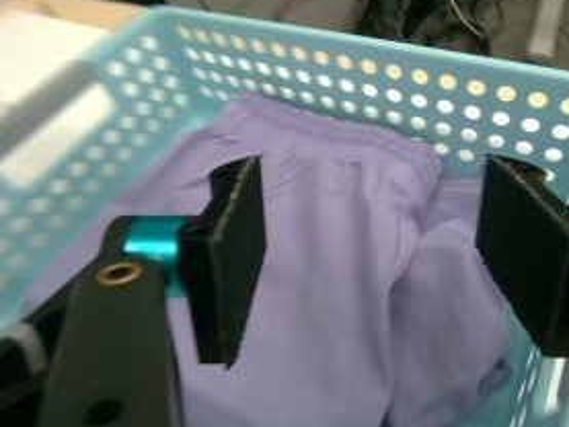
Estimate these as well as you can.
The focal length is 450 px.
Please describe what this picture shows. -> A black gripper is positioned over a purple garment with a gathered waistband, which lies inside a light blue plastic basket with perforated sides.
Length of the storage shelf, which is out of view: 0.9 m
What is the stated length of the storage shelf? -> 0.9 m
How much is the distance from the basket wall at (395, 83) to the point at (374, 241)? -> ~9.3 cm
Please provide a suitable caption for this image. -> A gripper reaches toward purple fabric in a blue laundry basket.
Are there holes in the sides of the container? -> Yes, the sides of the container have rows of holes.
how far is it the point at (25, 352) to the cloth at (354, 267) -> ~15.6 cm
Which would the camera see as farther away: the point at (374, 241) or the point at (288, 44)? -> the point at (288, 44)
